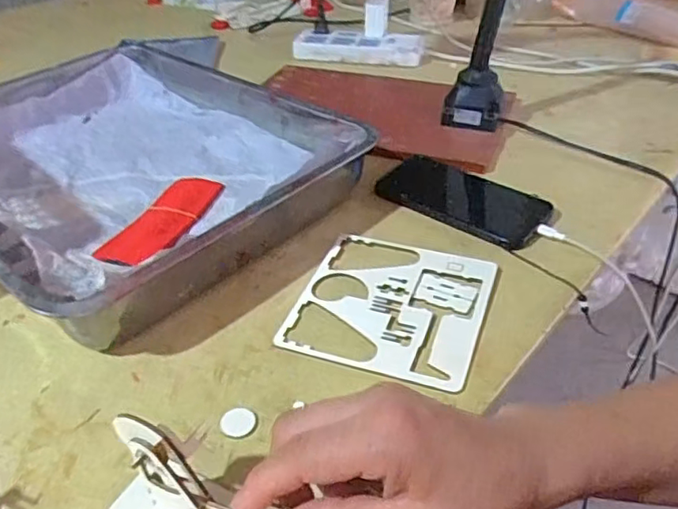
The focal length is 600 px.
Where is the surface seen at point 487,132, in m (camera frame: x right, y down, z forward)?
(0.170, -0.139, 0.679)

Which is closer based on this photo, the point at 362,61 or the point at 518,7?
the point at 362,61

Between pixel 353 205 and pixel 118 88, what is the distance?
384 mm

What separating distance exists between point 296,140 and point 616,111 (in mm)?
419

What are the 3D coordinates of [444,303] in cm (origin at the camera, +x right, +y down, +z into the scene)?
(8.4, 3.9, 47.3)

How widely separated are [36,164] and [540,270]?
0.545m

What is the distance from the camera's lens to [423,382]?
410 mm

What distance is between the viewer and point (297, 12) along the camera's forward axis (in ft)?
3.635

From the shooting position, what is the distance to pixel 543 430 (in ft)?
0.974

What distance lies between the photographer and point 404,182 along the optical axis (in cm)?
59.8

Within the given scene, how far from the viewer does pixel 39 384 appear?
1.386 feet

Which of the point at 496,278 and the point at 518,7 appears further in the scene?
the point at 518,7

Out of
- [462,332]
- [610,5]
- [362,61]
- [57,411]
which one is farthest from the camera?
[610,5]

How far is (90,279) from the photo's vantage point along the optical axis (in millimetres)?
487

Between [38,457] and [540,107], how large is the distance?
0.664m

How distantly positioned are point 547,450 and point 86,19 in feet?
3.810

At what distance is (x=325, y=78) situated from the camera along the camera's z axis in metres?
0.846

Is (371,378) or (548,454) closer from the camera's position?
(548,454)

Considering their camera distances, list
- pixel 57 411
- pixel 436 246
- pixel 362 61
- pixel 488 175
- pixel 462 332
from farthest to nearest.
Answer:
pixel 362 61
pixel 488 175
pixel 436 246
pixel 462 332
pixel 57 411

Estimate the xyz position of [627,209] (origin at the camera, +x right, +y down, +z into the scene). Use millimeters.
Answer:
(279, -44, 576)

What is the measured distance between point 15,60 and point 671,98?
3.239ft

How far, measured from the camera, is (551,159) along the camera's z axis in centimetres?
65.6

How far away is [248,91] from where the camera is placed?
0.671 m
